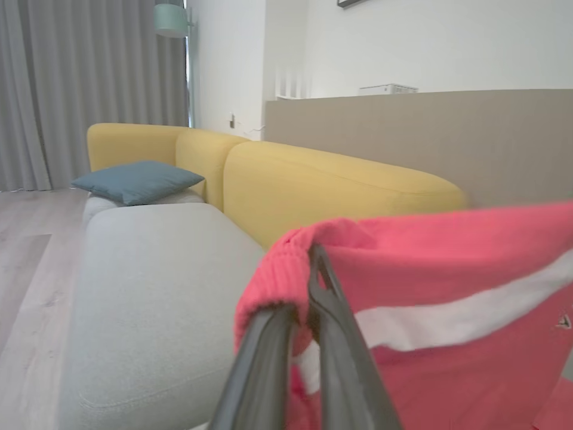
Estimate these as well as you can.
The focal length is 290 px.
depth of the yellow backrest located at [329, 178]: 0.81m
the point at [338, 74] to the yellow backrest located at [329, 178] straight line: 1.02m
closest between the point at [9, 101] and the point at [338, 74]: the point at [338, 74]
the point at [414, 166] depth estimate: 0.90m
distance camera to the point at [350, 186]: 0.74m
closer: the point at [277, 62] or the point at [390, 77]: the point at [390, 77]
